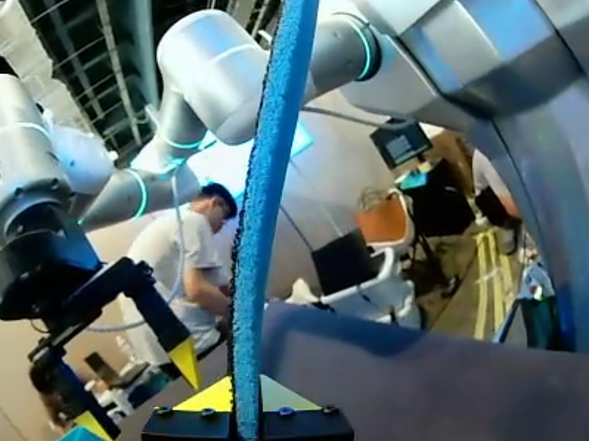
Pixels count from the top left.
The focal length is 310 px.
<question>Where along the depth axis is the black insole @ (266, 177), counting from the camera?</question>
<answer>Approx. 0.07 m.</answer>
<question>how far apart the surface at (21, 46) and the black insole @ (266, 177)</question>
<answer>Approx. 4.92 m.</answer>
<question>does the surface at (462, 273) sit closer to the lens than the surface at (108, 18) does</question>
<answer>Yep.</answer>
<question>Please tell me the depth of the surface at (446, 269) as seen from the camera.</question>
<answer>Approx. 1.98 m.</answer>
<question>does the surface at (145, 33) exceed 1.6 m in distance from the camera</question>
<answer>Yep.</answer>
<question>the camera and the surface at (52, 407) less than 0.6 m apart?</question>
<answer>Nope.</answer>
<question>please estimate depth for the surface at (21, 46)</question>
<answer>Approx. 2.48 m.</answer>
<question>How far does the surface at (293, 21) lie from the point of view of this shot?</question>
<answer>Approx. 0.06 m.</answer>
